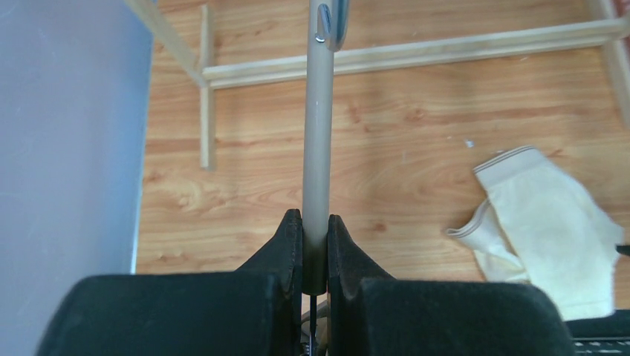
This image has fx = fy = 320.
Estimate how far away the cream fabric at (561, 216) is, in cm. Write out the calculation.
Real span ≈ 12.1 cm
Edges: (524, 266), (583, 187)
Span in pixels = √((583 − 524)² + (266 − 187)²) = 99 px
Distance from the camera = focal length × real span / span in pixels = 320 × 12.1 / 99 = 39.1 cm
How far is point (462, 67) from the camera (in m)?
0.474
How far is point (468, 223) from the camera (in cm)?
39.8
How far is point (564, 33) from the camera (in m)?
0.428
